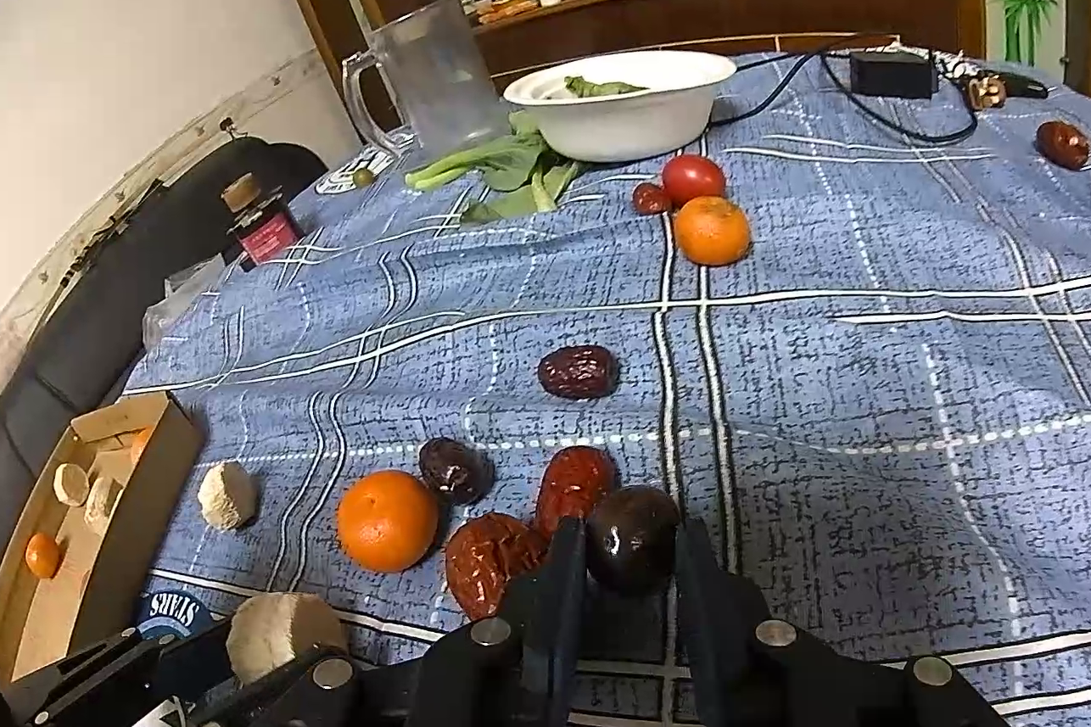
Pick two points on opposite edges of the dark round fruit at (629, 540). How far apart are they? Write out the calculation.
Physical size: about 2.6 cm
Edge pixels: (622, 594), (638, 485)
Apparent size = sqrt((638 - 622)^2 + (594 - 485)^2) = 110 px
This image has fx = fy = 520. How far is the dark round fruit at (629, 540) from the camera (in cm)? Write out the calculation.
Distance = focal length * physical size / apparent size = 520 * 2.6 / 110 = 12.3 cm
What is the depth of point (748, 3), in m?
0.631
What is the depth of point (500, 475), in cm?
16.8
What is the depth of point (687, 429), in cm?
15.9
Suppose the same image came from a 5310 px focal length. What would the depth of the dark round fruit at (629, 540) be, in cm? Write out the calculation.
Distance = focal length * physical size / apparent size = 5310 * 2.6 / 110 = 125.5 cm
